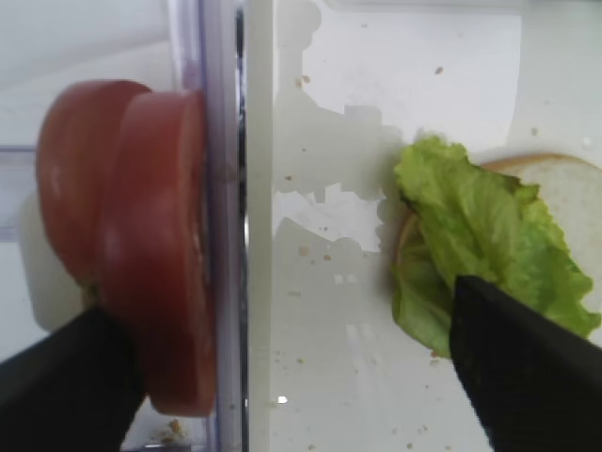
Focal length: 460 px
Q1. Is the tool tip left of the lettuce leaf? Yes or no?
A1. yes

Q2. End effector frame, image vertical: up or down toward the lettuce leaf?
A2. up

